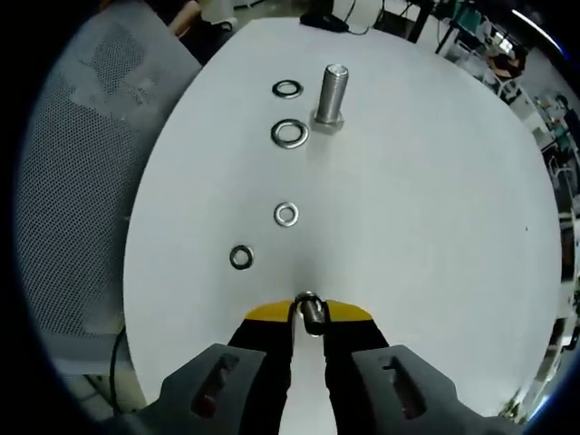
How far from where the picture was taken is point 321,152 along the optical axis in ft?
0.549

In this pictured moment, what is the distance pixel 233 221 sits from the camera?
14.9 centimetres

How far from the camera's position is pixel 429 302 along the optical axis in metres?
0.136

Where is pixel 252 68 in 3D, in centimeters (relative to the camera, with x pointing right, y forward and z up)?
(-7.0, 20.3, 20.9)

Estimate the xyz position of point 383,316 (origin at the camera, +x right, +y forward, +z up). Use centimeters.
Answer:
(6.7, 13.3, -8.2)

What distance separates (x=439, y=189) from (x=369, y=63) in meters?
0.224

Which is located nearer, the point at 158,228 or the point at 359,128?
the point at 158,228

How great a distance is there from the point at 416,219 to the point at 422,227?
1.0cm

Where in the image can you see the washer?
(309,309)

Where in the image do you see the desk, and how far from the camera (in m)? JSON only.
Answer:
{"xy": [425, 217], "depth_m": 0.156}

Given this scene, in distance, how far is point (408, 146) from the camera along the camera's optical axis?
0.175m

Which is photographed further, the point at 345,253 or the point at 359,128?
the point at 359,128

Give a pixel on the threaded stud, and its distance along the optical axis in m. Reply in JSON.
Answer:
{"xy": [331, 92], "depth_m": 0.129}

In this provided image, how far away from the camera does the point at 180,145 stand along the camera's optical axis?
16.7cm

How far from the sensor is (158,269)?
135 millimetres

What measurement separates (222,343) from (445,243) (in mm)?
223

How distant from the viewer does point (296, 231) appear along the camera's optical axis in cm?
14.9

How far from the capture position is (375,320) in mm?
133

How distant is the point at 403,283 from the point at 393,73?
29.9cm
